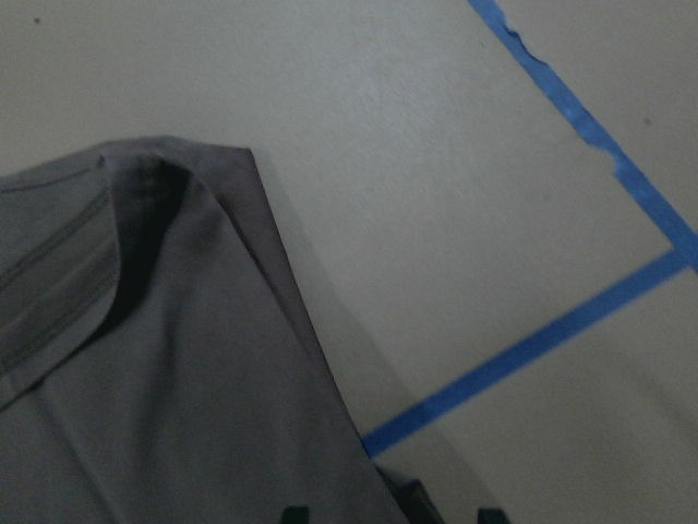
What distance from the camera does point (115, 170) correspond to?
268mm

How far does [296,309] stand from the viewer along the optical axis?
0.236m

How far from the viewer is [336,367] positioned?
0.230 meters

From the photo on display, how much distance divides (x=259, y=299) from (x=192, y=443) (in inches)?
2.88

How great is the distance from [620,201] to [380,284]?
4.38 inches

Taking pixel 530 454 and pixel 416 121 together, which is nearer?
pixel 530 454

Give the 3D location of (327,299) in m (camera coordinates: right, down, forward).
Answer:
(-0.011, 0.019, 0.238)

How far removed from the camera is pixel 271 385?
0.756 feet

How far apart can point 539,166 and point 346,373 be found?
0.129m

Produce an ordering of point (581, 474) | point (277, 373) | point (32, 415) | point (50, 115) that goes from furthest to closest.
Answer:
point (50, 115), point (32, 415), point (277, 373), point (581, 474)

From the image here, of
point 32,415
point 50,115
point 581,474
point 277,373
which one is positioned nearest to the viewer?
point 581,474

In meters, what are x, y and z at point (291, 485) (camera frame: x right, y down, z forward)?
(-0.026, 0.098, 0.220)

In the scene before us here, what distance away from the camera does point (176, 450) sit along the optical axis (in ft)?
0.775

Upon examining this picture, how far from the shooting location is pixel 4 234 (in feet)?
0.929

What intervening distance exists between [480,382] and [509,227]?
2.76 inches

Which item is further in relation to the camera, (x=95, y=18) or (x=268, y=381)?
(x=95, y=18)

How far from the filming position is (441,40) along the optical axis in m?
0.254

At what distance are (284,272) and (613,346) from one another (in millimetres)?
147

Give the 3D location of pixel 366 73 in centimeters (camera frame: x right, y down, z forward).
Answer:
(0.9, -9.6, 25.9)

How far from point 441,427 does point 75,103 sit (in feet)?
0.885

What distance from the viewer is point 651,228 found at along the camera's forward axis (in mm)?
215

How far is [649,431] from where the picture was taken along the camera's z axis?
19.9cm

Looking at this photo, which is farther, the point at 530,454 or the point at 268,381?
the point at 268,381
